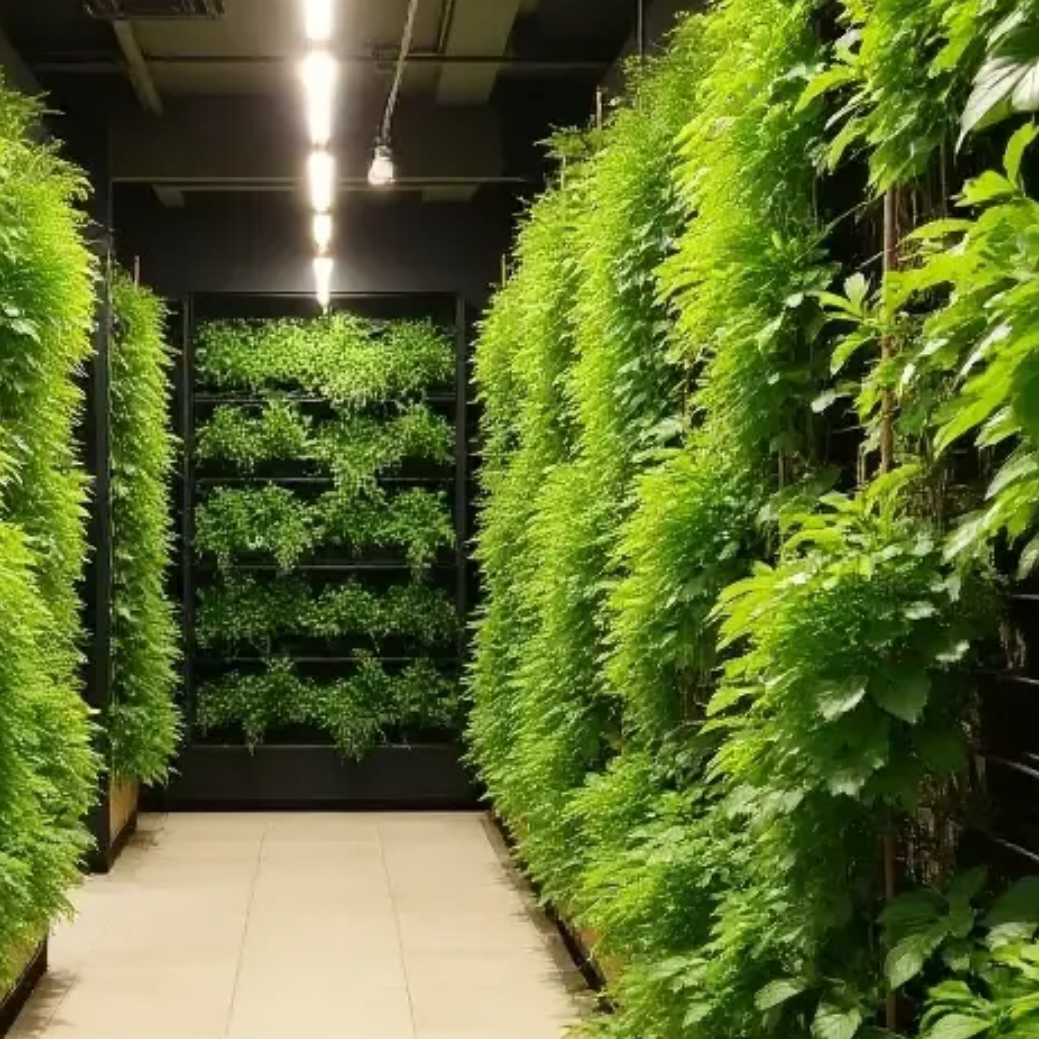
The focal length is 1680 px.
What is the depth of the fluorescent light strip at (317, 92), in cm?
670.9
